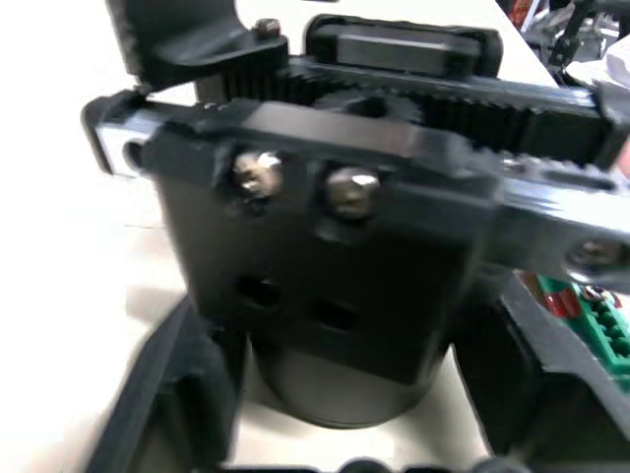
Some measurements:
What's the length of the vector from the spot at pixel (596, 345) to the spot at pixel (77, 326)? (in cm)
12.6 cm
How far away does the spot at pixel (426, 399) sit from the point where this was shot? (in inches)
3.5 in
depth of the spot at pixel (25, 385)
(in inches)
3.3 in
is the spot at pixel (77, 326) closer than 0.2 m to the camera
yes
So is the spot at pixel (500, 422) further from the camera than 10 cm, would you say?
no
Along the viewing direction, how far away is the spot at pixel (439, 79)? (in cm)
6.2 cm
